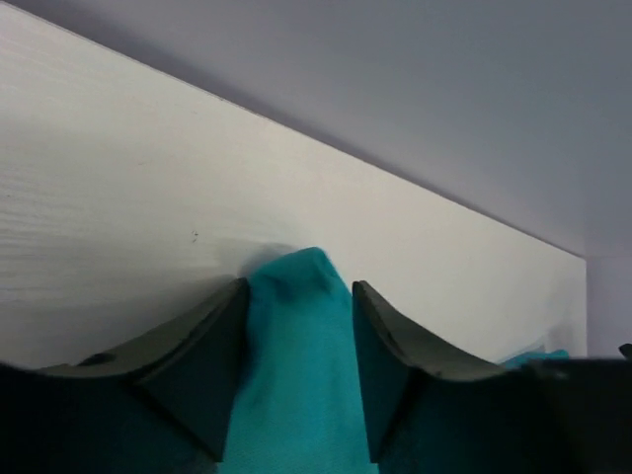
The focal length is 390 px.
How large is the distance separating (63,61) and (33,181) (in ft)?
0.12

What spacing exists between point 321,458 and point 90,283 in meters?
0.12

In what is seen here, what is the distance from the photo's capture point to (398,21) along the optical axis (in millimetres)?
108

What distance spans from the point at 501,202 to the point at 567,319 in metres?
0.40

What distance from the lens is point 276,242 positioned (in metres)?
0.17

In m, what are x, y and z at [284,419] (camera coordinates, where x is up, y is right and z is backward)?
(-0.071, -0.012, -0.154)

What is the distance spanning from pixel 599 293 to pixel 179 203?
2.816 ft

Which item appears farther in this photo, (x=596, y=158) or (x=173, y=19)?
(x=596, y=158)

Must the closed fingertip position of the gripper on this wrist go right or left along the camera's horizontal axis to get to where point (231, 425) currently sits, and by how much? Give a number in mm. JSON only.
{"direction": "left", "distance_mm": 24}

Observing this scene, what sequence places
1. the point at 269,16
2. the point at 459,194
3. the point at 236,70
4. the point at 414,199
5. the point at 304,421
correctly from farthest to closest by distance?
1. the point at 459,194
2. the point at 414,199
3. the point at 304,421
4. the point at 236,70
5. the point at 269,16

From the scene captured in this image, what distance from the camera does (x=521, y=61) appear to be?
12.6cm

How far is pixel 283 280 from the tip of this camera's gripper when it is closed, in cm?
1.1

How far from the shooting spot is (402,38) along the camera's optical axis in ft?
0.38

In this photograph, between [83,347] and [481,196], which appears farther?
[481,196]

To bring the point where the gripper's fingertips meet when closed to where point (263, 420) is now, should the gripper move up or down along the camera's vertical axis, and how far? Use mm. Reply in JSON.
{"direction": "down", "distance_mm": 51}

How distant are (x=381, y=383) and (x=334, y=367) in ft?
0.30

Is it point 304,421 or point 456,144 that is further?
point 456,144

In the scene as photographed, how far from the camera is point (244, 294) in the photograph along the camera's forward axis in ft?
0.46

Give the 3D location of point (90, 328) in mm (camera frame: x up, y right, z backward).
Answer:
(-26, -66, -114)

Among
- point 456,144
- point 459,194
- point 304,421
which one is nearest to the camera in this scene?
point 304,421

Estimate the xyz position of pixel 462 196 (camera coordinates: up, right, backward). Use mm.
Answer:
(35, 113, -295)

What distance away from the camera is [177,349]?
8.0cm

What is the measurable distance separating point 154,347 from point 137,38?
9.6 cm

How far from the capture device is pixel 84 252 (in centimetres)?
11.3

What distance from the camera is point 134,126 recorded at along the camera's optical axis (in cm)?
12.4

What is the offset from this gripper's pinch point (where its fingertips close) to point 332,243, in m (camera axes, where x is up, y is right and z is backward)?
(0.016, 0.014, -0.044)

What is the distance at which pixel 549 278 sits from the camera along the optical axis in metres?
0.52
